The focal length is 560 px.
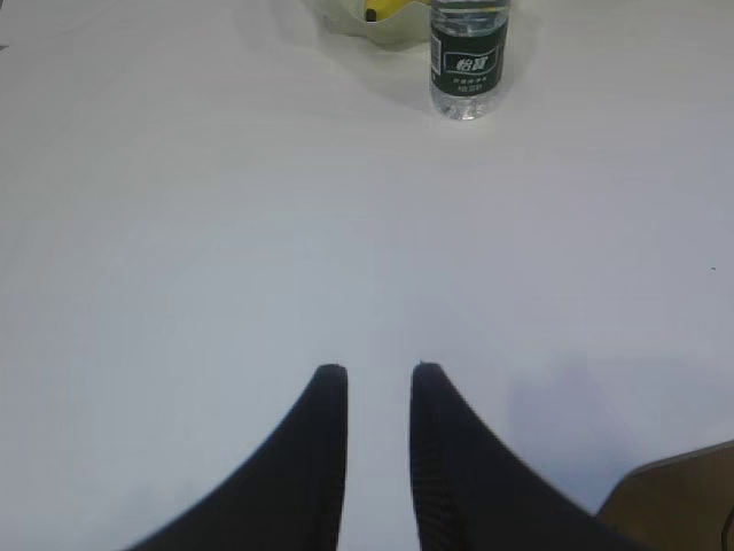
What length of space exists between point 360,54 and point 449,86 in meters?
0.135

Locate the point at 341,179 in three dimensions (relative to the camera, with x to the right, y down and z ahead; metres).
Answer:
(-0.022, -0.062, 0.452)

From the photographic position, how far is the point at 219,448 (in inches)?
13.14

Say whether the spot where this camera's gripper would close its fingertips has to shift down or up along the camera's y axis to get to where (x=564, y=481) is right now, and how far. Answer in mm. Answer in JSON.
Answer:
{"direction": "down", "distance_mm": 90}

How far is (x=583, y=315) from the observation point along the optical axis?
0.363 meters

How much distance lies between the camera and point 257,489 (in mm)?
74

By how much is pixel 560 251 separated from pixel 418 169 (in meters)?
0.129

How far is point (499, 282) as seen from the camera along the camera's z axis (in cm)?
38.2

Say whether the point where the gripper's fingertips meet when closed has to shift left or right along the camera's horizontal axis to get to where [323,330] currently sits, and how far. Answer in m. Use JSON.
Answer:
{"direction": "left", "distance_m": 0.031}

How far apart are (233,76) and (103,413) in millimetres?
333

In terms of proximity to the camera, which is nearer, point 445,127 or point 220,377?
point 220,377

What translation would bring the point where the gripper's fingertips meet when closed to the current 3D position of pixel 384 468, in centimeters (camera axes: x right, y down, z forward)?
(0.7, 8.8, 19.8)

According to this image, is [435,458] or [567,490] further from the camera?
[567,490]

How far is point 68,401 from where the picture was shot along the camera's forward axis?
35.9 centimetres

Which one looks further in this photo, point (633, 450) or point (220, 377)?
point (220, 377)

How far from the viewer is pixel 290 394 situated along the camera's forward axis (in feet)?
1.146

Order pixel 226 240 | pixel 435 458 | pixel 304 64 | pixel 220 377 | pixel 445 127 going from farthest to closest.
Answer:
pixel 304 64, pixel 445 127, pixel 226 240, pixel 220 377, pixel 435 458

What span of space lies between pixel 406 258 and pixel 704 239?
20.4cm

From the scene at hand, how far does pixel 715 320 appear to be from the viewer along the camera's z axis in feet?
1.160

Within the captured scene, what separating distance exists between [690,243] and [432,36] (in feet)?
0.777

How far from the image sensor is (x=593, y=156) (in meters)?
0.442

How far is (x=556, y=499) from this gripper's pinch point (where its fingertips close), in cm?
5.3

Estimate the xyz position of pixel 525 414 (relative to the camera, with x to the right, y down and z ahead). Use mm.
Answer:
(92, 92, 329)

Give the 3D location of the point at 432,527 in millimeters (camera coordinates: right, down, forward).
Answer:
(10, 44, 92)

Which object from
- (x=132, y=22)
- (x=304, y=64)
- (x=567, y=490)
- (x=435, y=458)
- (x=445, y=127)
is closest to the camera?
(x=435, y=458)

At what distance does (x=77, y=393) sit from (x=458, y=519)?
0.357m

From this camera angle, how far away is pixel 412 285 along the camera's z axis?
1.270 feet
